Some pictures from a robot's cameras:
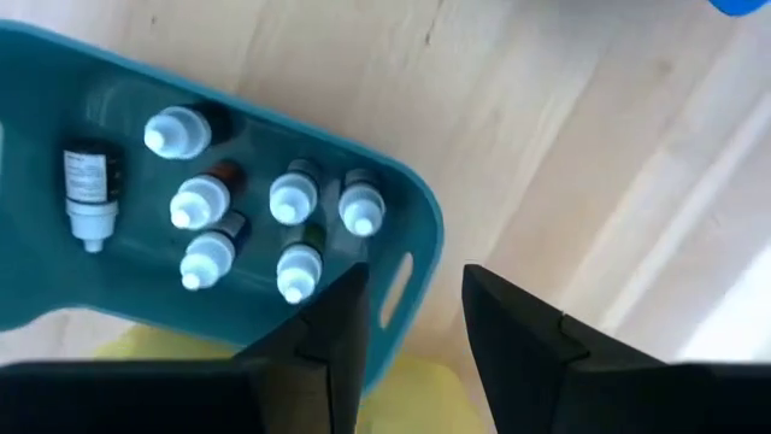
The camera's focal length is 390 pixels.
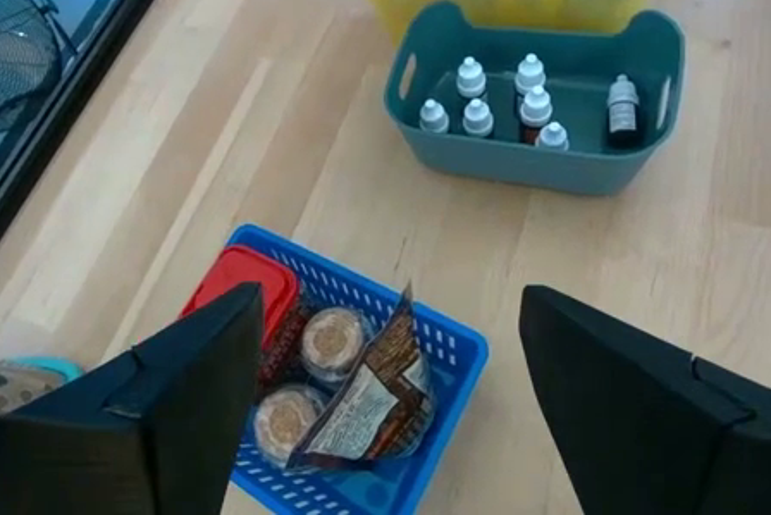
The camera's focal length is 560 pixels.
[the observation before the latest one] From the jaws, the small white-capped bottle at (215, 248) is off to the left as seen in the photo.
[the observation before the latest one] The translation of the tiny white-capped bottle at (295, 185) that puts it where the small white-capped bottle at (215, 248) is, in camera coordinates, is 3.3 cm to the left, 2.3 cm down and 0.9 cm forward.
